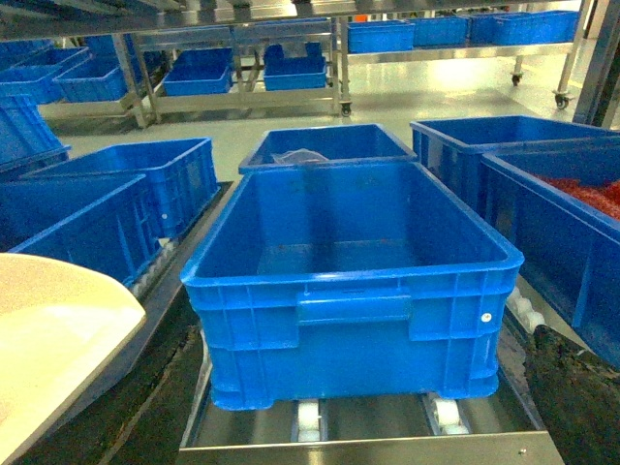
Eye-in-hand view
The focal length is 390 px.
Is the tool tip left of the rail stand blue crates?
Yes.

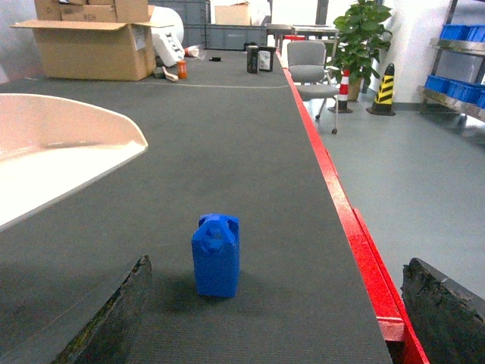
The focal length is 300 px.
Is the tool tip left of the tray located at <53, 145>?
No.

